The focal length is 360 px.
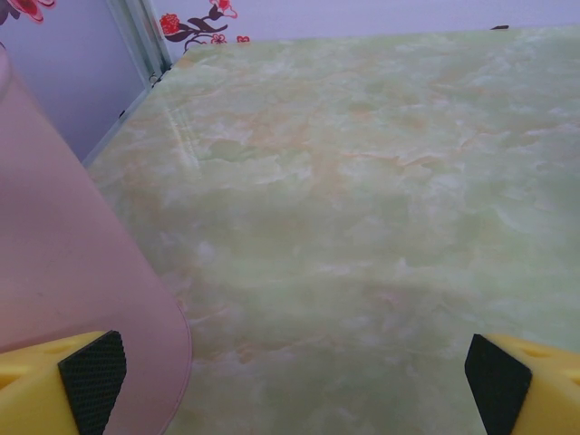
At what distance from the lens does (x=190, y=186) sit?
26.0cm

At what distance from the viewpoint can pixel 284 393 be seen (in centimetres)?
15.6

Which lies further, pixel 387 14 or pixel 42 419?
pixel 387 14

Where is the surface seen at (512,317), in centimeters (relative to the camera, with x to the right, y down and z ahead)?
(10.5, 4.7, 16.6)

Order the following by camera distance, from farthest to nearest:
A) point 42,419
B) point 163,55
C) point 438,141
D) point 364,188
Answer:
point 163,55 > point 438,141 > point 364,188 > point 42,419

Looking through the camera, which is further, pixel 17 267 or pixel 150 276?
pixel 150 276

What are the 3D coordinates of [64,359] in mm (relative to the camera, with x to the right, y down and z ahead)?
(-47, 29, 73)

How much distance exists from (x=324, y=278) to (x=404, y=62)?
0.259m

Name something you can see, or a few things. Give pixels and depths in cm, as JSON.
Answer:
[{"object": "pink cup", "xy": [62, 273], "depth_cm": 9.5}]

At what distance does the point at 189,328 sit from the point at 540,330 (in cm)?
16.7

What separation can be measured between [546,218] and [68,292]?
0.233 meters

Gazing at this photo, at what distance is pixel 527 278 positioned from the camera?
0.178m

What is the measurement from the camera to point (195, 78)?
0.380m

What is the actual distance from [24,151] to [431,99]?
0.961 feet

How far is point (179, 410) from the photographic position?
0.515 ft

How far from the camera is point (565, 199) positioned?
0.209 meters

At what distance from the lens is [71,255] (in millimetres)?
97

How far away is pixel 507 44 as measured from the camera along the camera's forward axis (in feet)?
1.133
